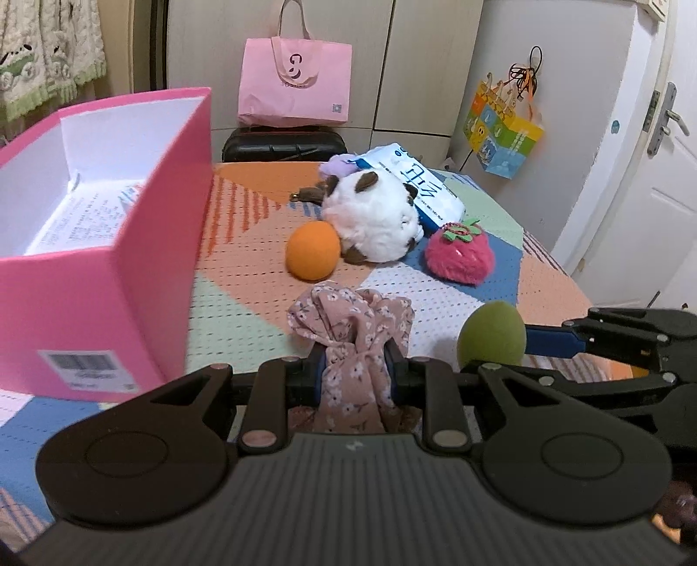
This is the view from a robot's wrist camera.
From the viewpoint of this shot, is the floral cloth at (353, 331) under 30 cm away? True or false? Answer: True
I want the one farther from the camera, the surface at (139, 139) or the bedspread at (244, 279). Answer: The surface at (139, 139)
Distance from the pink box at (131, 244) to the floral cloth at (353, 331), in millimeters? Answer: 98 mm
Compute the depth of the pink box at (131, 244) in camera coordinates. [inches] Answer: 3.9 in
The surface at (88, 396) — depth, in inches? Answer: 5.1 in
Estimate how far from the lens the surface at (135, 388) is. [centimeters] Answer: 13.1 cm
